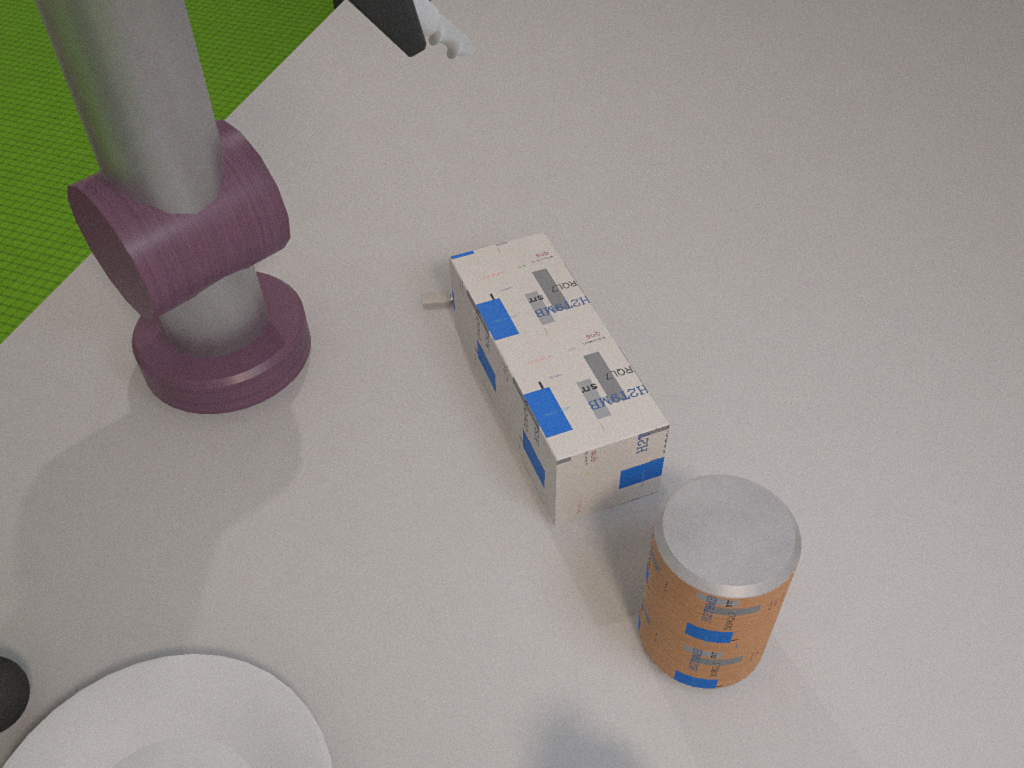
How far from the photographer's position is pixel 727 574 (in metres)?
0.461

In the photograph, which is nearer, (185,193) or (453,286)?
(185,193)

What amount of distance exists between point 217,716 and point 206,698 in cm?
1.2

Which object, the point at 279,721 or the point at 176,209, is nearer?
the point at 279,721

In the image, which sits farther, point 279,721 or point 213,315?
point 213,315

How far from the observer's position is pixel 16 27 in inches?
114.44

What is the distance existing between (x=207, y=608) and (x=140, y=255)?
0.713 ft

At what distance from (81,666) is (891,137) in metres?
0.808

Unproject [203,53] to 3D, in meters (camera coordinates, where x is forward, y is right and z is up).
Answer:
(2.777, -0.905, 0.969)

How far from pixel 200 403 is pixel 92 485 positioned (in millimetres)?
89

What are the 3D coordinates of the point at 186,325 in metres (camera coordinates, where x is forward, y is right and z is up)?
(0.649, -0.223, 0.040)

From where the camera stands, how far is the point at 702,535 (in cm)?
47.6

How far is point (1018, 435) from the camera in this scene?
65.5 centimetres

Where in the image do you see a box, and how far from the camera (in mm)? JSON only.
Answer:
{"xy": [557, 379], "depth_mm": 602}

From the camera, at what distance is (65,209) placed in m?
2.285

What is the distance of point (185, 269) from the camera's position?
0.590 metres

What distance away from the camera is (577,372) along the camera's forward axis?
0.606m

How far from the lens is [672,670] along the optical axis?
0.530 metres
